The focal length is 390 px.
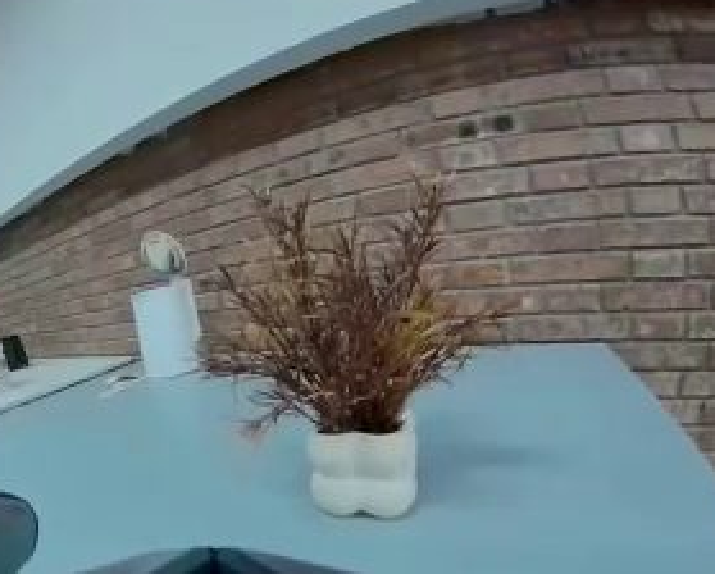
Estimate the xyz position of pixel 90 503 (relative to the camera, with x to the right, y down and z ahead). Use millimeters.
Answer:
(-267, 225, 294)

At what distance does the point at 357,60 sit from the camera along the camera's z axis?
855 mm

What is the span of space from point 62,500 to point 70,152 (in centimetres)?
111.7

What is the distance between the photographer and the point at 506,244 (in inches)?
32.04

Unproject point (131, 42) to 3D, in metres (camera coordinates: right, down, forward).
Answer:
(-0.539, -0.694, 0.867)

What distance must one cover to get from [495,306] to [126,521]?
2.502 ft

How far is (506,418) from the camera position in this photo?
474 mm

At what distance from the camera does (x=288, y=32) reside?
2.487 feet

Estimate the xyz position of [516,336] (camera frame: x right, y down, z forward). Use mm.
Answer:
(327, 93, 820)

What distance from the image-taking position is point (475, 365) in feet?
2.302

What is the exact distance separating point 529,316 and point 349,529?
2.127 feet

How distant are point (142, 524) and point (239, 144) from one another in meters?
0.907

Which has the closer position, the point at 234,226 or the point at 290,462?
the point at 290,462

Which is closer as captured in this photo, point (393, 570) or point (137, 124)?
point (393, 570)

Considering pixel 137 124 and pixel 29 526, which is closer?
pixel 29 526

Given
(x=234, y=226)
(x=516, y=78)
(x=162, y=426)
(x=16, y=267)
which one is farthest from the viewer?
(x=16, y=267)

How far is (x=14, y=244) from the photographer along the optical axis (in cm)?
131.9

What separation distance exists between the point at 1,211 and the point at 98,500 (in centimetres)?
152.4

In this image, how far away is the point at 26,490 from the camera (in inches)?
11.94

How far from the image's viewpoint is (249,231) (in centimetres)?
97.2

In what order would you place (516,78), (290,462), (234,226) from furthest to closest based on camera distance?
1. (234,226)
2. (516,78)
3. (290,462)

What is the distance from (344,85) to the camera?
0.870 m

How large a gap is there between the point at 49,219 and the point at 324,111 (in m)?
1.158
